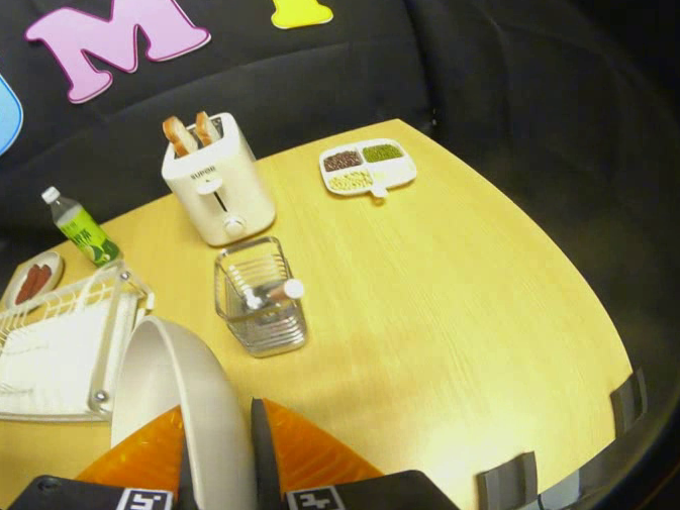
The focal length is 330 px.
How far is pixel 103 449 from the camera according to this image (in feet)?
0.80

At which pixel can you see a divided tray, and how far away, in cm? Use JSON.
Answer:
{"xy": [369, 169], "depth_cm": 52.7}

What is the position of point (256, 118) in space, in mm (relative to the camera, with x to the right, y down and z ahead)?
(-172, -369, 699)

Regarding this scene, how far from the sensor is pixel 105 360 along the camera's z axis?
25.9cm

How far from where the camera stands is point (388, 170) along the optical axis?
521mm

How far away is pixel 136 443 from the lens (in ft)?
0.26

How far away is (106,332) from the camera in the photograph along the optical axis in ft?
0.92

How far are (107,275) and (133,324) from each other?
90mm

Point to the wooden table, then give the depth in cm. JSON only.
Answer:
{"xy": [434, 330], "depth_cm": 32.7}

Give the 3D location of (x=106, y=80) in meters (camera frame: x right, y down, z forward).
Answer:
(-0.444, -0.449, 0.478)

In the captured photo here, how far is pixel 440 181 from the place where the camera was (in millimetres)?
506

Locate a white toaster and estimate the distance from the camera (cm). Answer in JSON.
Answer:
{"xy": [218, 179], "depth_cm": 39.8}

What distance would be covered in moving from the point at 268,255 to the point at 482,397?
278 mm

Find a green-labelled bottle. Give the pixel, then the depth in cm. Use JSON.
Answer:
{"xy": [81, 227], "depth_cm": 42.7}

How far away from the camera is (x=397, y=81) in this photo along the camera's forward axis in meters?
0.77

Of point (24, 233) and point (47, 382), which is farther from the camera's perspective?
point (24, 233)

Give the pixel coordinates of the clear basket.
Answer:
(265, 313)

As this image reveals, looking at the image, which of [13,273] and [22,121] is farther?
[13,273]

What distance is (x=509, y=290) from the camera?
344 millimetres

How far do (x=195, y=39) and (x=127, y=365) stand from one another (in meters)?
0.71

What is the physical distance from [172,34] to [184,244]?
526mm

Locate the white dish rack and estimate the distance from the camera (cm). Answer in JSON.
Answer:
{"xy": [45, 361], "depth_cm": 33.7}

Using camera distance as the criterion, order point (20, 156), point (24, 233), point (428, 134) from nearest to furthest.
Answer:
point (20, 156), point (24, 233), point (428, 134)
